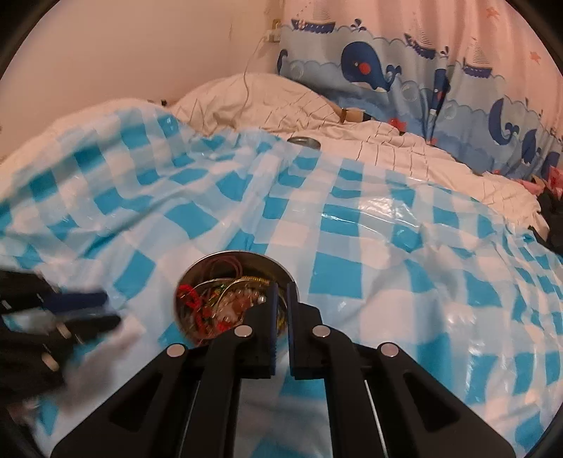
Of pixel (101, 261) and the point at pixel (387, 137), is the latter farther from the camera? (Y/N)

Y

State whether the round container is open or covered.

Open at the top

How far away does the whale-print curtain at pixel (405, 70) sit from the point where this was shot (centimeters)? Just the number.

58.7

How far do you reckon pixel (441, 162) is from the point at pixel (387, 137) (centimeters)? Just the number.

21.9

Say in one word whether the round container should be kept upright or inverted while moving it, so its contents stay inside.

Upright

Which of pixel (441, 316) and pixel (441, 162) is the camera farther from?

pixel (441, 162)

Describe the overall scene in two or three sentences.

A round dark container holding red and tan cord-like items sits on rumpled blue and white checked fabric. Behind it are cream-coloured bedding and a curtain printed with blue sea-themed shapes. Black gripper parts are visible in the foreground.

